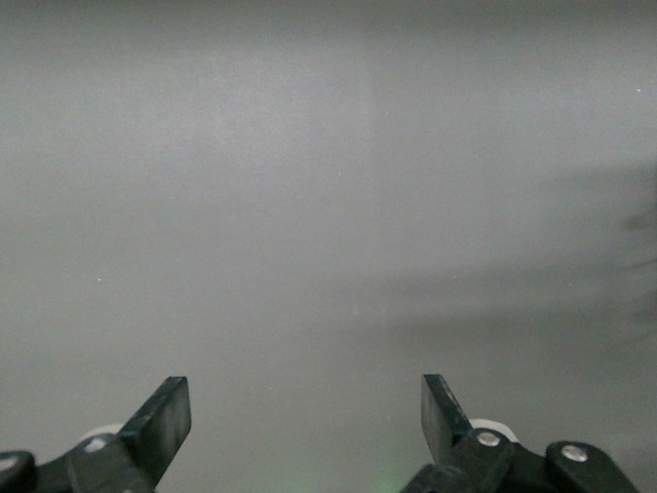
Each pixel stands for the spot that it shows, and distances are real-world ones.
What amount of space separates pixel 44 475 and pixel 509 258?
0.59m

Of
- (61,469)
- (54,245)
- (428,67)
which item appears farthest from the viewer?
(54,245)

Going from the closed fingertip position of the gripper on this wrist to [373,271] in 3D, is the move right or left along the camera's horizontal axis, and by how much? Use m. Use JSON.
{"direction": "right", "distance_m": 0.072}

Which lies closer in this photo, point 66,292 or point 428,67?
point 428,67

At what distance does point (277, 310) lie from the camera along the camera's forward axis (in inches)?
23.70

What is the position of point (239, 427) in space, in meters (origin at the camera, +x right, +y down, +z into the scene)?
(-0.148, 0.285, 0.638)

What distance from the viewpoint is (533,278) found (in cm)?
59.0

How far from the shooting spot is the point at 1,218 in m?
0.58

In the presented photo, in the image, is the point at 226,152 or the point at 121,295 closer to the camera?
the point at 226,152

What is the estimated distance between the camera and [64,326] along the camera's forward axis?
611 mm

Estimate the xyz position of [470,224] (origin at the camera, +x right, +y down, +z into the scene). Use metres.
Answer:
(0.202, -0.038, 0.577)

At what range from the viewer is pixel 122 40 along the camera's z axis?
53.8 centimetres

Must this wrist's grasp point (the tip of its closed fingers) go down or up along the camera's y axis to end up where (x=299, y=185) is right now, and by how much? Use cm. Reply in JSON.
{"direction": "up", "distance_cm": 15.6}

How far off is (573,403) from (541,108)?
0.45 meters

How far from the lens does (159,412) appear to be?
125 millimetres

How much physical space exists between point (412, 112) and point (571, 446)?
515 mm

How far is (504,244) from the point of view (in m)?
0.58

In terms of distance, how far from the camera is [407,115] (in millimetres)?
551

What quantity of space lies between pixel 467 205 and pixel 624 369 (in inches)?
14.27

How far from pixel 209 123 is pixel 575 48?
0.51 metres

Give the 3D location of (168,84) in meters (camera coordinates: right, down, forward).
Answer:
(-0.225, -0.230, 0.547)

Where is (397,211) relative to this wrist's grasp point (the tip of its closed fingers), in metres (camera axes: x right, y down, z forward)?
(0.105, -0.120, 0.410)

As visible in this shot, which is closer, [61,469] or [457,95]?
[61,469]

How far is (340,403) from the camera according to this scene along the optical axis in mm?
628

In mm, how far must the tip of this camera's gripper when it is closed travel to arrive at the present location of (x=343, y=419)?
513

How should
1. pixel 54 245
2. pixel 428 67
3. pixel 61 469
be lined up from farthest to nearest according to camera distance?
pixel 54 245 → pixel 428 67 → pixel 61 469

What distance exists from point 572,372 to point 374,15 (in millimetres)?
602
